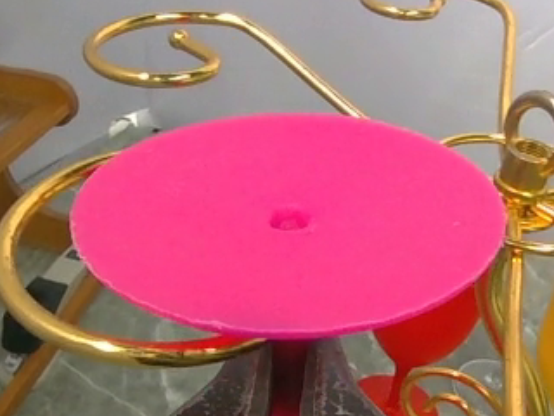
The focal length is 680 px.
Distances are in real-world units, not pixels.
1. Q: distance between pixel (173, 290) and pixel (11, 380)? Round it.
0.43m
2. Estimate the distance between the camera and pixel (173, 290). Round it.
0.10m
3. distance camera pixel (405, 165)
Round it.
0.13m
4. Distance of pixel (364, 151) from the lens? Round it.
0.14m
5. depth check: pixel (452, 33) vs pixel (11, 380), which is farther
pixel (452, 33)
6. Tell me the distance between the camera and pixel (537, 87). Round it.
0.72m
